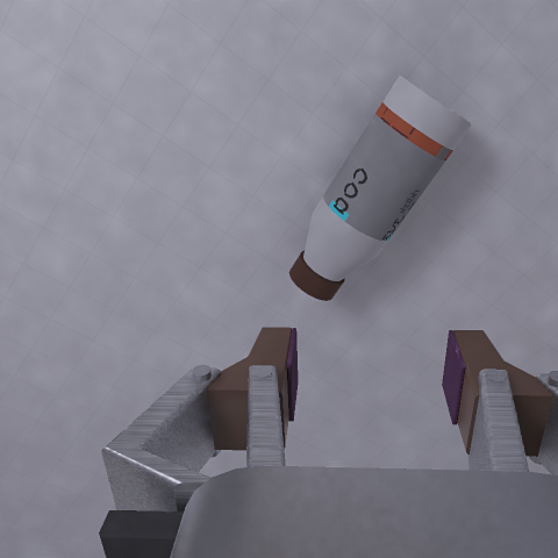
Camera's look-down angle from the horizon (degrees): 60
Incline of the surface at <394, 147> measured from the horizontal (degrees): 29
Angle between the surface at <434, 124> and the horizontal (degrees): 3
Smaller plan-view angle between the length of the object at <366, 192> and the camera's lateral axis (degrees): 61
